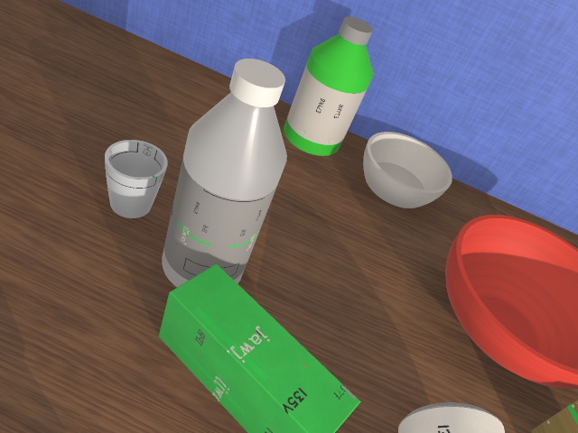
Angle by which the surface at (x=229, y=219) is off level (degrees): 90
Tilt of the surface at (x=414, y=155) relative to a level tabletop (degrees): 72
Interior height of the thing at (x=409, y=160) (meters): 0.03
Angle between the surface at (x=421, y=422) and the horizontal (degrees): 62
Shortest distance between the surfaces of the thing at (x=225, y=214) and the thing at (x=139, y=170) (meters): 0.03
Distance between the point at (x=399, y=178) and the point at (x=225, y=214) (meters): 0.30
